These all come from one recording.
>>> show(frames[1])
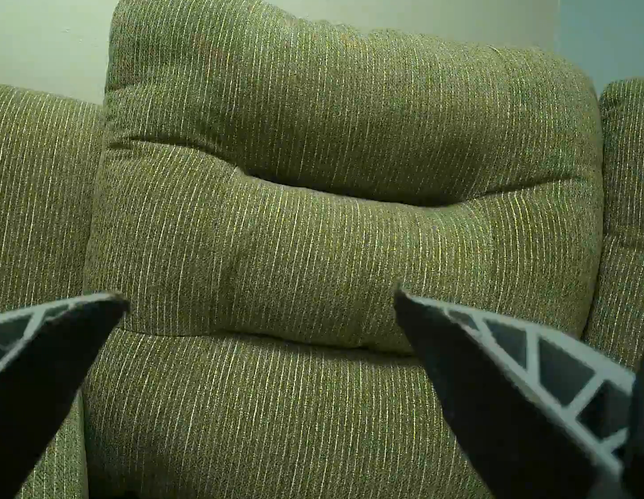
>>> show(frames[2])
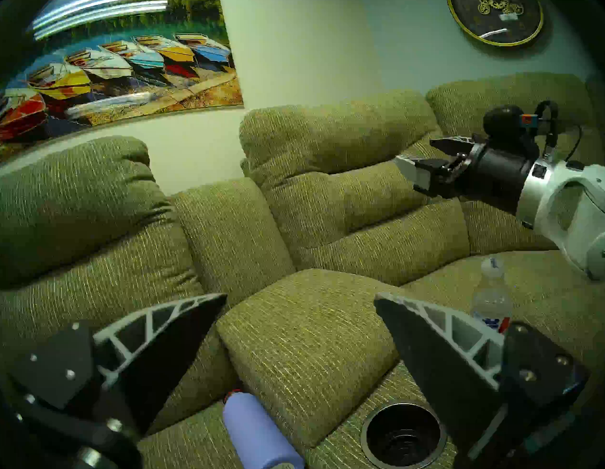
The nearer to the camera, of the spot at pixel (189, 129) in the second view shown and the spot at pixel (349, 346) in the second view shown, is the spot at pixel (349, 346) in the second view shown.
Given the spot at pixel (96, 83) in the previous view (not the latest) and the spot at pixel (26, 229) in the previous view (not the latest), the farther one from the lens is the spot at pixel (96, 83) in the previous view (not the latest).
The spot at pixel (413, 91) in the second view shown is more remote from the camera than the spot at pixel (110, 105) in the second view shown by 5.3in.
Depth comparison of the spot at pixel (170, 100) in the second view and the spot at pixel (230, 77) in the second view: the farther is the spot at pixel (230, 77) in the second view.
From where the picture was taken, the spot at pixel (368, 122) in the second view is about 29.5in away.
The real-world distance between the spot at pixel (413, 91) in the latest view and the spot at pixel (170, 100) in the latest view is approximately 37.3in.
